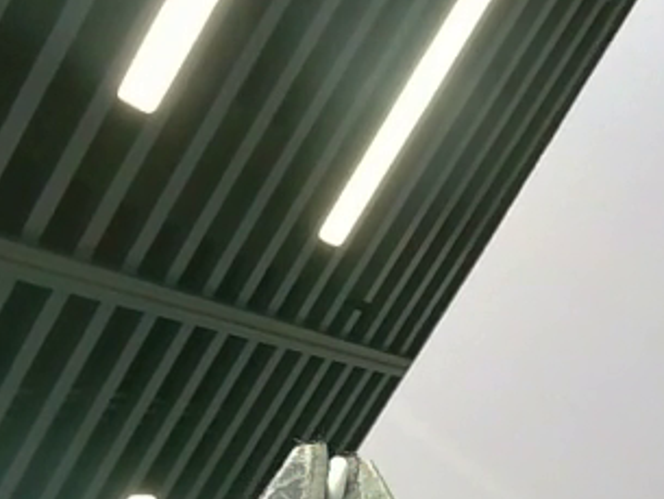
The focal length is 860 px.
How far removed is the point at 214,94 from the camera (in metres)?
1.960

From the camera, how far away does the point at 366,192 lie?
98.08 inches

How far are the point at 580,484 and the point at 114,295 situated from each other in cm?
140.0

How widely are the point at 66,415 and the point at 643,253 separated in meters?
1.667

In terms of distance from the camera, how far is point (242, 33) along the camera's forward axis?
1.955 meters

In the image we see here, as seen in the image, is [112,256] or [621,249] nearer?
[621,249]

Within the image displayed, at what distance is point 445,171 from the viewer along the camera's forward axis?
2.718 metres

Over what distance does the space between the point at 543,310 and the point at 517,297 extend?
28mm

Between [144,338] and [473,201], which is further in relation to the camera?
[473,201]

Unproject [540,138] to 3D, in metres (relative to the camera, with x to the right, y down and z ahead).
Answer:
(0.729, -0.380, 3.037)

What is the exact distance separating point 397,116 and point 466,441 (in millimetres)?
1770

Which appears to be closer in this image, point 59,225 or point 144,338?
point 59,225

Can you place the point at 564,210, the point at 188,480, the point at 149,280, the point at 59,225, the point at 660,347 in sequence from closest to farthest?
the point at 660,347
the point at 564,210
the point at 59,225
the point at 149,280
the point at 188,480

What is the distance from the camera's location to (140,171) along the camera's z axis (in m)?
1.905

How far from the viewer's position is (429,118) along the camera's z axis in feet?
8.370

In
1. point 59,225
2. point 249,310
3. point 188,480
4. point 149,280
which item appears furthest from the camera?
point 188,480

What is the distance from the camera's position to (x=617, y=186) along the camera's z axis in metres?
0.754

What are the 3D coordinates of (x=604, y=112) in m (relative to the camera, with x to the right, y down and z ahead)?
(0.242, -0.120, 0.775)

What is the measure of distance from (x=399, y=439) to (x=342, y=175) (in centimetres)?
166.3

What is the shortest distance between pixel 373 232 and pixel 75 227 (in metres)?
1.011

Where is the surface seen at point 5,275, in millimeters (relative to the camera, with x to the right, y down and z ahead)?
(-643, 53, 1697)

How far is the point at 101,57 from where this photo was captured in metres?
1.758

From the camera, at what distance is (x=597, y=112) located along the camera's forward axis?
30.64 inches
